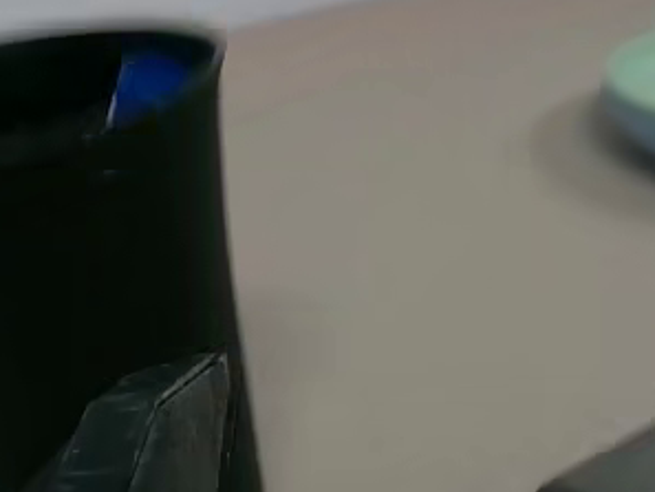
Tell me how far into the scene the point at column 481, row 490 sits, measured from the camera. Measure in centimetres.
20.3 centimetres
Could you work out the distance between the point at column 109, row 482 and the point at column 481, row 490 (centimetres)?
14.9 centimetres
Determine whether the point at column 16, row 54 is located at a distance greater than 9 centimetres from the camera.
Yep
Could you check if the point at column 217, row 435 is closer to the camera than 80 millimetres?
Nope
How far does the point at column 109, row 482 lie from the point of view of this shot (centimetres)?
6.9 centimetres
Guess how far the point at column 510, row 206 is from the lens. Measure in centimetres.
33.6 centimetres
